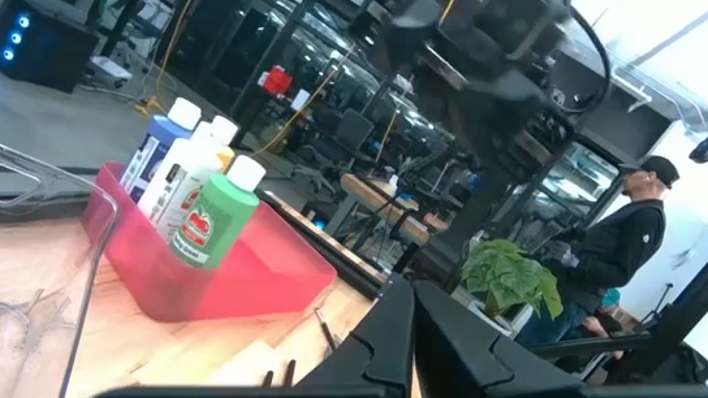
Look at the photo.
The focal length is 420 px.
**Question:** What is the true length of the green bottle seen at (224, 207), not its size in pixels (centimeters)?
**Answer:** Roughly 10.9 cm.

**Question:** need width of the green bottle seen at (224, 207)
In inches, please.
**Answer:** Roughly 1.9 in.

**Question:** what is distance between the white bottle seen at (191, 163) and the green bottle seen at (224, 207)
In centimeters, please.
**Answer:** Roughly 6.3 cm.

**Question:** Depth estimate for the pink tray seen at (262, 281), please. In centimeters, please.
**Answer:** Roughly 45.0 cm.

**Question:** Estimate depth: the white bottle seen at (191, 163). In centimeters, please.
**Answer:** Roughly 39.1 cm.

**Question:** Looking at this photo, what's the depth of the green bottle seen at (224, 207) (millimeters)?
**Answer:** Roughly 367 mm.

